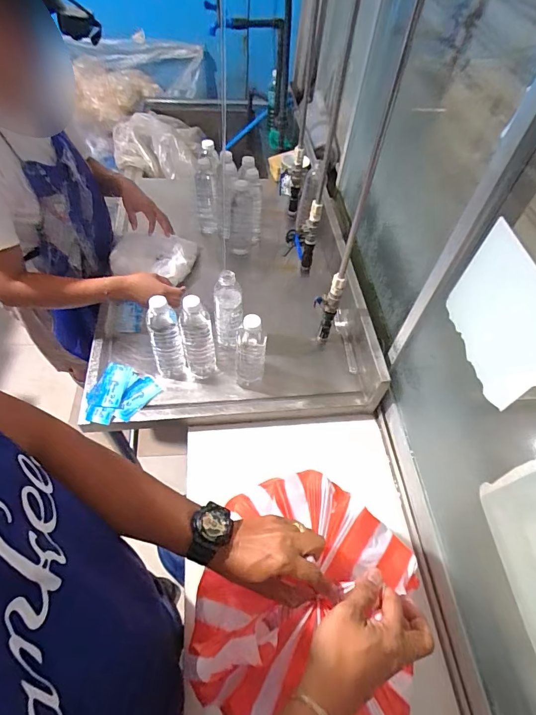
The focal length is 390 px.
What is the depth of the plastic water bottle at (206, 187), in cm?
111.4
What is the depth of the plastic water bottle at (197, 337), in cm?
80.7
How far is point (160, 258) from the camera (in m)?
0.997
